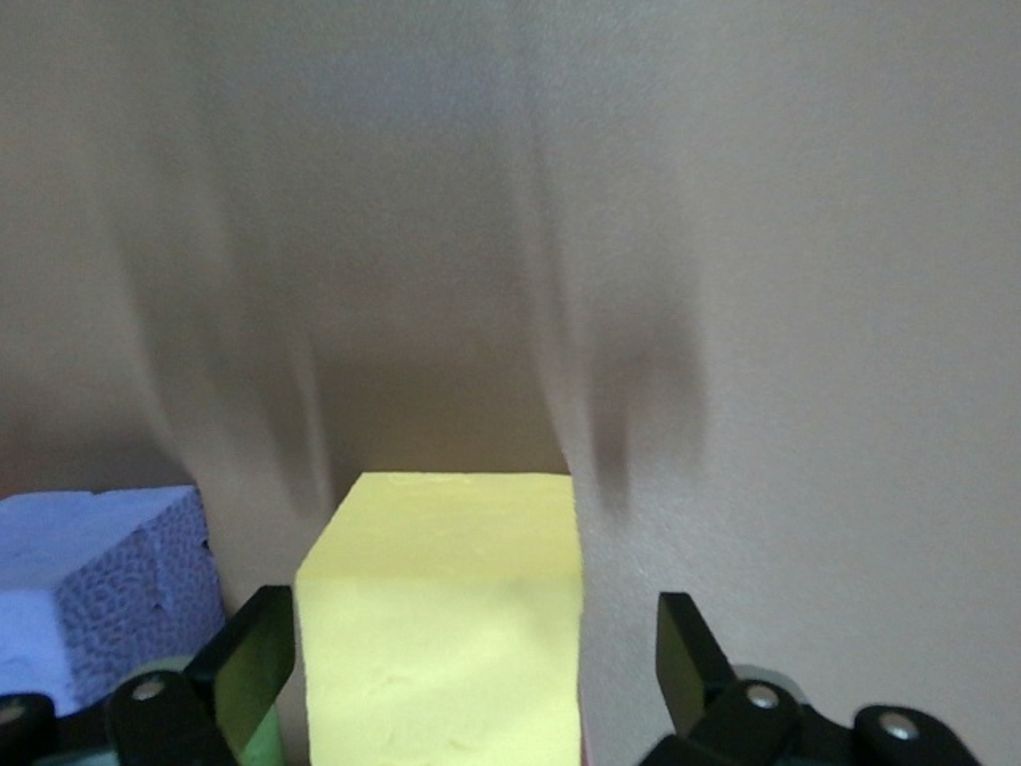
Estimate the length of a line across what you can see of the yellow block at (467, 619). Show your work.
Actual span ≈ 5.7 cm
Opposite edges: (297, 619), (579, 619)
Span in the image = 579 - 297 = 282 px
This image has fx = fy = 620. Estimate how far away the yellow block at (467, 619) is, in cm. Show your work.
Distance from the camera = focal length * actual span / span in the image = 620 * 5.7 / 282 = 12.5 cm
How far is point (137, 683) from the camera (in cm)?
10.3
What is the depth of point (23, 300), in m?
0.177
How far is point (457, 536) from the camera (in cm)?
14.2
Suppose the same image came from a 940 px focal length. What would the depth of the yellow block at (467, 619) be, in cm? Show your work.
Distance from the camera = focal length * actual span / span in the image = 940 * 5.7 / 282 = 19.0 cm
